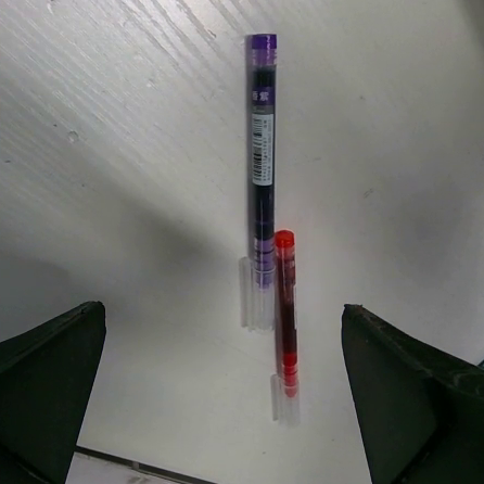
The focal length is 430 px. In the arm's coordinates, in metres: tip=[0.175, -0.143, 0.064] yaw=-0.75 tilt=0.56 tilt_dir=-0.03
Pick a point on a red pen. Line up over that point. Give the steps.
Red pen: at (284, 326)
Going straight down, the gripper lands at: (174, 248)
Error right in the image ≈ 0.055 m
Error up in the image ≈ -0.056 m
Image right, in the arm's axes = (cos(yaw), sin(yaw)) = (cos(-0.75), sin(-0.75)) = (0.732, -0.682)
Image up, in the arm's axes = (-sin(yaw), cos(yaw)) = (0.682, 0.732)
Move = error right × image right + error up × image up = 0.055 × (0.732, -0.682) + (-0.056) × (0.682, 0.732) = (0.002, -0.079) m
New position = tip + move = (0.175, -0.143) + (0.002, -0.079) = (0.177, -0.222) m
Length of the move = √(0.002² + (-0.079)²) = 0.079 m
Lined up before moving (within 0.02 m)? 0.079 ≥ 0.02, so no
